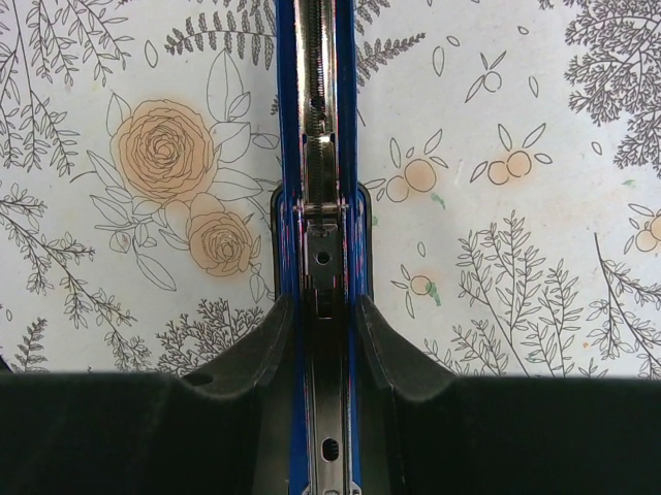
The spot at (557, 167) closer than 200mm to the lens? yes
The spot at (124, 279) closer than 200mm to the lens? yes
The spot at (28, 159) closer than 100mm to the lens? no
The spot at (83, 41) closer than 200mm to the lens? yes
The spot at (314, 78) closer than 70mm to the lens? no
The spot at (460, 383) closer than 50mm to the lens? yes
